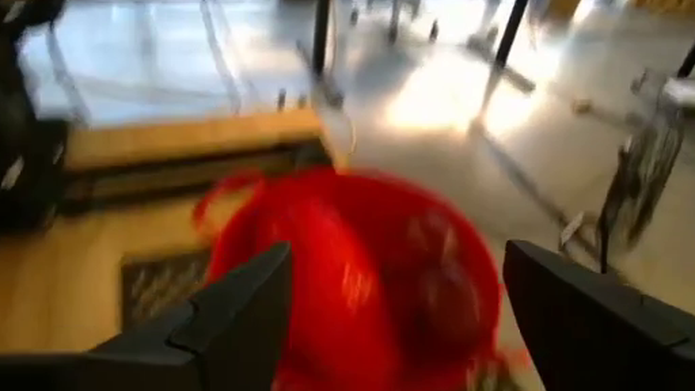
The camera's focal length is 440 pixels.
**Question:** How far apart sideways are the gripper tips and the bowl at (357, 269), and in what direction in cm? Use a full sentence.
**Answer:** Lining my fingers up with the bowl at (357, 269) takes a sideways move of 1.5 centimetres left.

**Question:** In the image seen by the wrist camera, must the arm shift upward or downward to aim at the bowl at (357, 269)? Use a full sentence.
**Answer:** In the wrist camera image, pointing straight at the bowl at (357, 269) requires the gripper to move down.

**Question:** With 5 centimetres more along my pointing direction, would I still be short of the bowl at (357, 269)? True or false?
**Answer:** true

